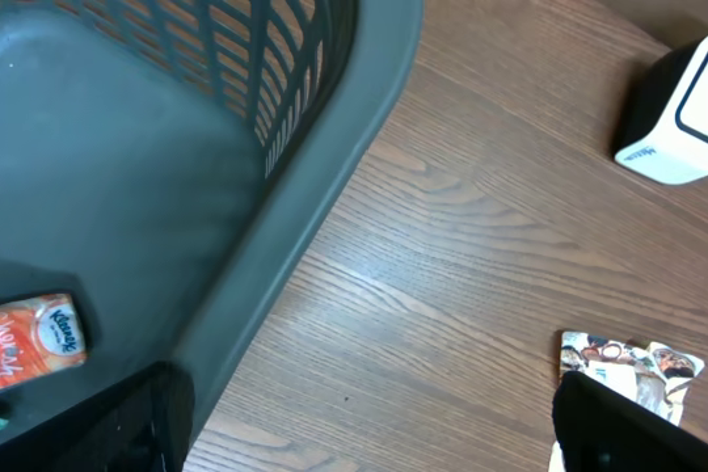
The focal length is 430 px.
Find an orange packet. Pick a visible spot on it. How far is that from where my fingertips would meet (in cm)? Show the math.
Where the fingertips would meet: pixel (364, 388), depth ≈ 9.5 cm
Orange packet: pixel (16, 341), depth ≈ 27.5 cm
Ahead = object depth − fingertip depth = 27.5 − 9.5 = 18.0 cm
Right of the fingertips ≈ -22.9 cm
Down from the fingertips ≈ 3.4 cm
Total distance = √(ahead² + right² + down²) = √(18.0² + (-22.9)² + 3.4²) = 29.3 cm
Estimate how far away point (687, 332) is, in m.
0.472
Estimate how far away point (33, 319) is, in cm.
28.4
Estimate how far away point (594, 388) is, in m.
0.082
